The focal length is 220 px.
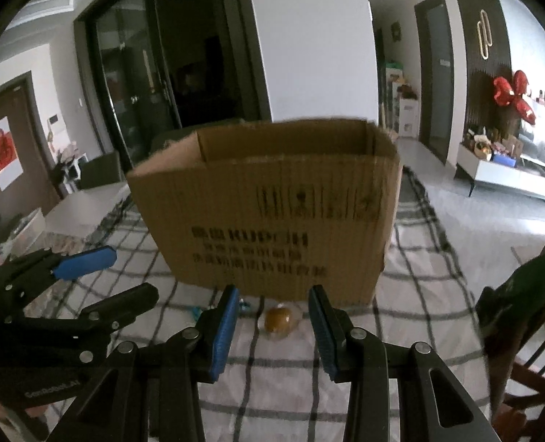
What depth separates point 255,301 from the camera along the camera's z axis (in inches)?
9.03

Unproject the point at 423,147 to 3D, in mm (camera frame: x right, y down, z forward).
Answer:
(1993, -995, 2380)

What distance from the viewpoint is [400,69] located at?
2524mm

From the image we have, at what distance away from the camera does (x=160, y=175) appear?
0.532ft

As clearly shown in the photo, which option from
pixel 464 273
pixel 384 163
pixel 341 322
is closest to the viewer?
pixel 341 322

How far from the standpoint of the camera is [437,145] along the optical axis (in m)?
2.14

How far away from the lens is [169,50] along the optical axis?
3.522ft

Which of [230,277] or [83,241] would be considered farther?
[83,241]

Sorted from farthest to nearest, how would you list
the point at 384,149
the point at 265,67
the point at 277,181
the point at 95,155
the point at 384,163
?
1. the point at 95,155
2. the point at 265,67
3. the point at 384,149
4. the point at 277,181
5. the point at 384,163

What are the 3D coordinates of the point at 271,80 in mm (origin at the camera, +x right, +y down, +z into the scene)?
(-8, -745, 1027)

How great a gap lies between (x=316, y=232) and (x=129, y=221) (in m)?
0.43

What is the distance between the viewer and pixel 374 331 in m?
0.18

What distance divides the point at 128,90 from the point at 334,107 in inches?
59.36

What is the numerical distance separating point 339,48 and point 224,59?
0.72 m

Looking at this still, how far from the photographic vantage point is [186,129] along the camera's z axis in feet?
2.03

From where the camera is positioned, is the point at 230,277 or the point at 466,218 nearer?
the point at 230,277

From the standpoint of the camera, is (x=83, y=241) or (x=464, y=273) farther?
(x=83, y=241)

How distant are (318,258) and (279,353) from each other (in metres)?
0.10

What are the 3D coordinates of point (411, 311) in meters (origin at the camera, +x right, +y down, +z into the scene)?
(0.142, 0.090, 0.183)

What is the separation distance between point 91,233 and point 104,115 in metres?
1.69

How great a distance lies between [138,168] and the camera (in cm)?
19.0

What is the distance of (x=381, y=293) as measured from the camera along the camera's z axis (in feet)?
0.69

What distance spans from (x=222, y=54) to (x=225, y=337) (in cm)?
155.8
